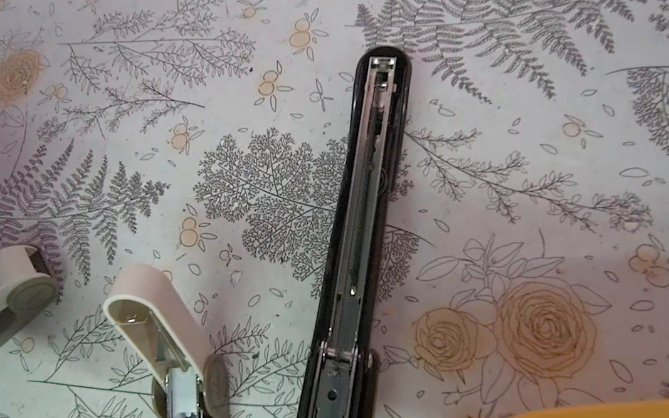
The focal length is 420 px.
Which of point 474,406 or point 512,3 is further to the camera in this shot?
point 512,3

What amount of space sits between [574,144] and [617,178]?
0.024 meters

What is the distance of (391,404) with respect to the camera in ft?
0.614

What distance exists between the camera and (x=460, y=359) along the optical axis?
191 millimetres

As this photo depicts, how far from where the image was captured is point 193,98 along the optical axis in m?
0.261

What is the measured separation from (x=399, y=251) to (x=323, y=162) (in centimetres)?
6.2

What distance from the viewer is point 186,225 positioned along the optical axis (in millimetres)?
231

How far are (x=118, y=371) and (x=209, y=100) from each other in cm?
15.6

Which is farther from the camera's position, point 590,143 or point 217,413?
point 590,143

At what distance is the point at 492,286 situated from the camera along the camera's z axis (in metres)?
0.200

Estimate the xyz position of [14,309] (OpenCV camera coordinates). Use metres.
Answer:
(-0.172, 0.050, 0.207)

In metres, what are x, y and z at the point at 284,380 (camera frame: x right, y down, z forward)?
(-0.024, 0.077, 0.196)

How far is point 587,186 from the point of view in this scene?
211 mm

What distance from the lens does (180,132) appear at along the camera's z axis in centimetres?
25.3

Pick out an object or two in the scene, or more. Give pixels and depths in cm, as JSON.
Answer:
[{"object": "long black stapler", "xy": [353, 267], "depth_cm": 18.3}, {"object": "open small stapler", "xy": [182, 380], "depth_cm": 17.8}]

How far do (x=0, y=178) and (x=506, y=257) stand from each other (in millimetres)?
310

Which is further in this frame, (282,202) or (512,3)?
(512,3)

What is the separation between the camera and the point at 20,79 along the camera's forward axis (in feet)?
0.948
